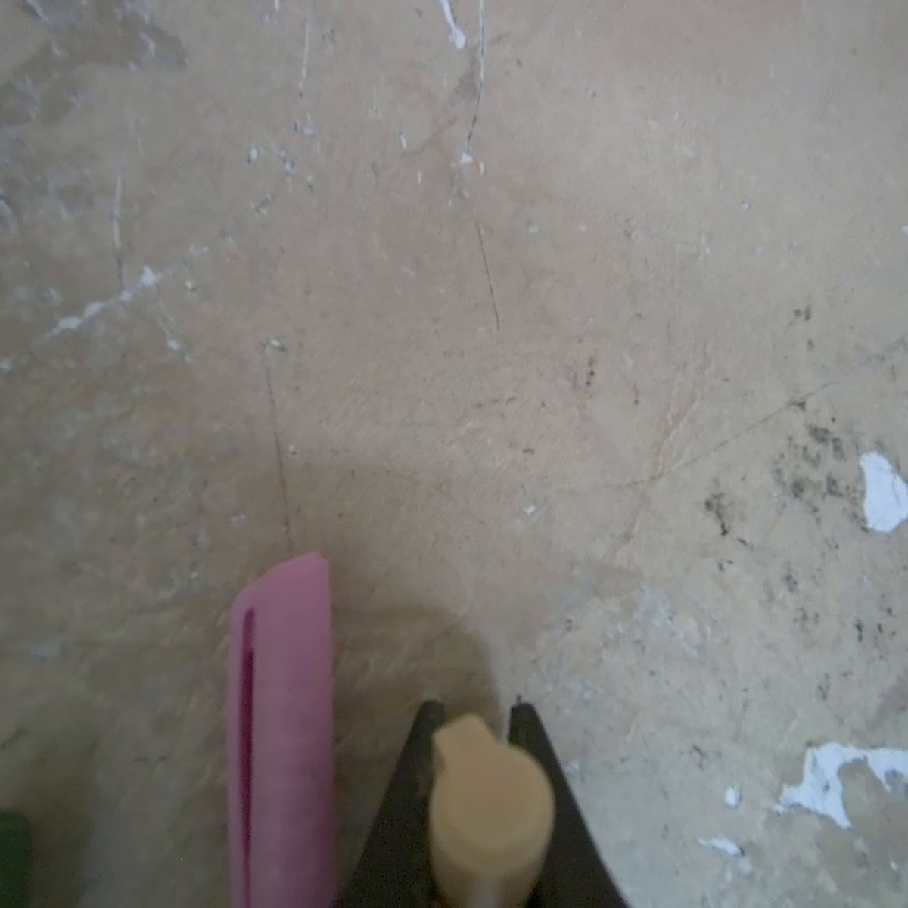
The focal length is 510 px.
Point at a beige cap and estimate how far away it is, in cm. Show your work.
Position in the image: (515, 824)
Opposite edges: (430, 809), (553, 816)
Apparent span = sqrt((553 - 430)^2 + (816 - 809)^2) = 123 px
True span: about 1.5 cm
Distance from the camera = focal length * true span / apparent span = 510 * 1.5 / 123 = 6.2 cm
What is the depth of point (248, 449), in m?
0.100
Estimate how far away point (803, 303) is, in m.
0.149
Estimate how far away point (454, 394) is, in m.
0.114
